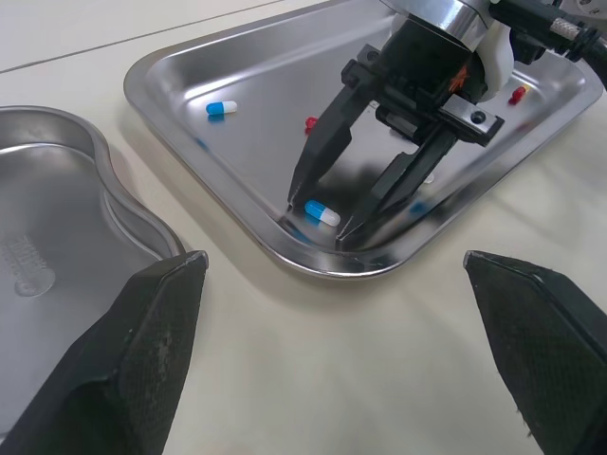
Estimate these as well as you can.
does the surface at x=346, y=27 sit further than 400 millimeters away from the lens no
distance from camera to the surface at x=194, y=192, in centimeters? Depth: 20.3 centimeters.
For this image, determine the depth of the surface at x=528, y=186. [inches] Roughly 9.2 inches from the viewpoint.
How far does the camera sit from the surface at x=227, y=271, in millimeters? Close to 175 millimeters.
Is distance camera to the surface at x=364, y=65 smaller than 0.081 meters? no
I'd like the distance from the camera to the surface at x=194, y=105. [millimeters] About 250 millimeters.
